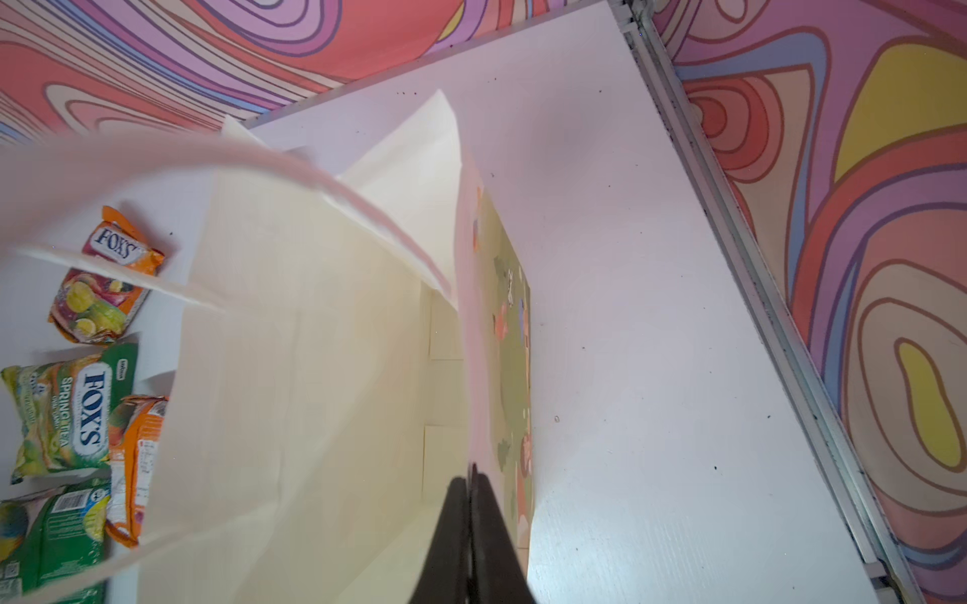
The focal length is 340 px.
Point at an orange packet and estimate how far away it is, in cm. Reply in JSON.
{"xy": [136, 422], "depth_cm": 34.8}
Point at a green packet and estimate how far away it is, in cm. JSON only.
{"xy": [68, 395], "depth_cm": 38.7}
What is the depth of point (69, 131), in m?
0.47
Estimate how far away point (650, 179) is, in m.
0.38
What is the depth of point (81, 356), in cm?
41.9
